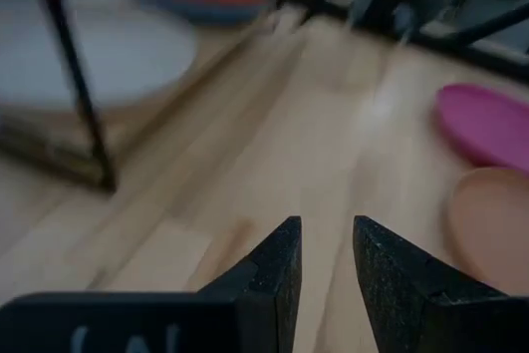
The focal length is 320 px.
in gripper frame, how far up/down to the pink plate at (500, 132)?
3.8 cm down
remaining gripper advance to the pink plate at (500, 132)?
34.3 cm
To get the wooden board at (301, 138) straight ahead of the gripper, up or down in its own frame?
down
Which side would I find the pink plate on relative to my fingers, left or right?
right
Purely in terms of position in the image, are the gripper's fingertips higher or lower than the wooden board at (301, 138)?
lower
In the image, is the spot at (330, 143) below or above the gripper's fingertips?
above
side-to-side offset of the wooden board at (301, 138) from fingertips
1.2 cm left
